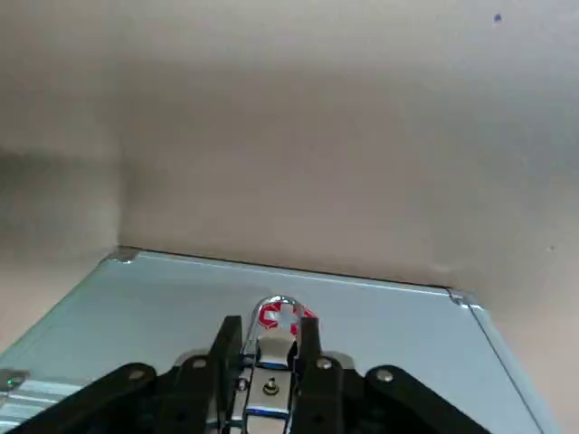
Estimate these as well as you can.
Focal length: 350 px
Point (557,231) has a depth from the camera of 21.2 centimeters.
From the camera's viewpoint, the closer of point (553,249) and point (30,278) is point (553,249).
Looking through the camera, point (42,80) is about 20.0 centimeters away.
Comparing point (307,69) with point (132,376), the nearer to the camera is point (132,376).
From where the picture was taken, point (516,273) is about 22.7 centimeters away.
